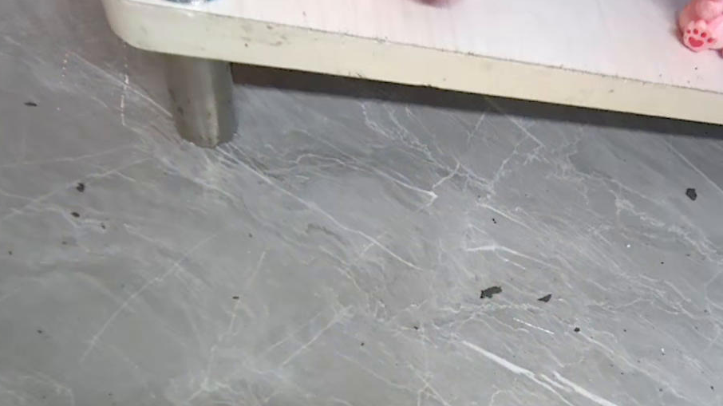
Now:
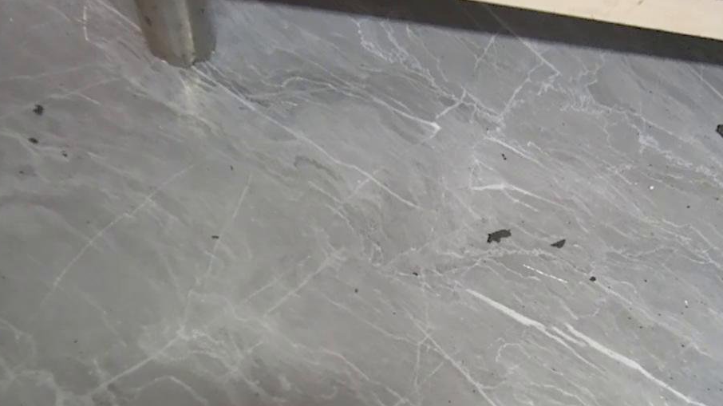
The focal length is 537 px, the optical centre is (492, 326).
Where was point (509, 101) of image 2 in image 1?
[498, 171]
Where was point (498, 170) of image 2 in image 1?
[489, 233]
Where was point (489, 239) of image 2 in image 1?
[482, 295]
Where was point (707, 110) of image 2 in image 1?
[677, 175]
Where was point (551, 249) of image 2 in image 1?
[538, 303]
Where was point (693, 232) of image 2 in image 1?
[668, 285]
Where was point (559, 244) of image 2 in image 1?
[545, 298]
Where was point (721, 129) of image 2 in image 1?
[690, 192]
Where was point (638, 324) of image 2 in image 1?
[619, 370]
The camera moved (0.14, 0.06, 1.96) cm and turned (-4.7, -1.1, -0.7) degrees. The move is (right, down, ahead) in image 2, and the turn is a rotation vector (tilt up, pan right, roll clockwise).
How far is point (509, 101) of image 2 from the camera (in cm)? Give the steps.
In image 1: (498, 171)
Lens distortion: small, but non-square pixels can throw off triangulation
Depth ≈ 23.2 cm
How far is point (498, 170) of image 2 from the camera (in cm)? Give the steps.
In image 1: (489, 233)
Lens distortion: small, but non-square pixels can throw off triangulation
Depth ≈ 22.0 cm
